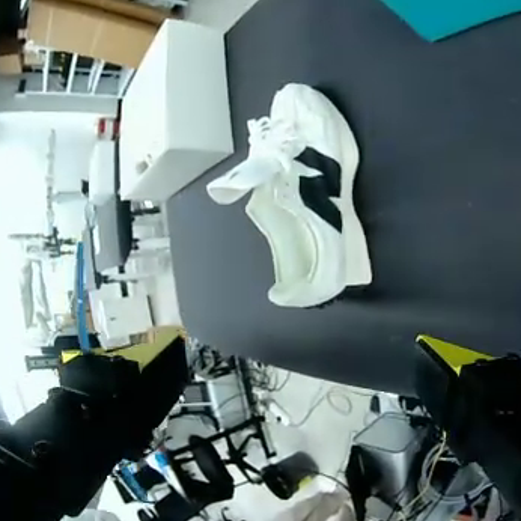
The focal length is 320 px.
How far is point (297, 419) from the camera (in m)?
1.69
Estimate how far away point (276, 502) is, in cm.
188.0
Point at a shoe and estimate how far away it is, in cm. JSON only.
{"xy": [297, 170], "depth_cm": 35.3}
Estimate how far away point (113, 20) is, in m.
2.33
